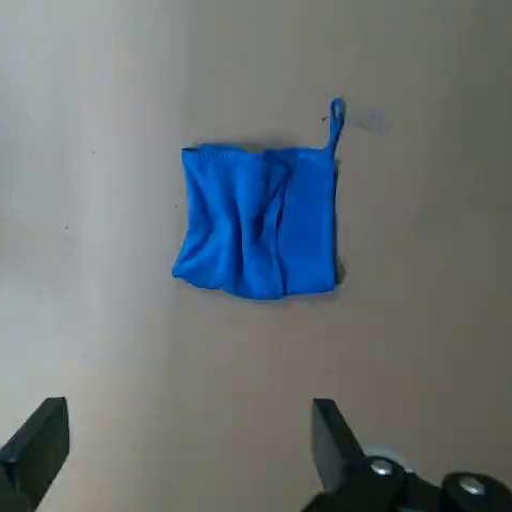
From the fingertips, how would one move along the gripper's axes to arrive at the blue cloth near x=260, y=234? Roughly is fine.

Right by 5 cm; up by 5 cm; forward by 26 cm

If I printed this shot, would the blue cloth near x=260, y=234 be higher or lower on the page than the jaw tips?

Higher

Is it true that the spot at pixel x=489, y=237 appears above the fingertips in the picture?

Yes

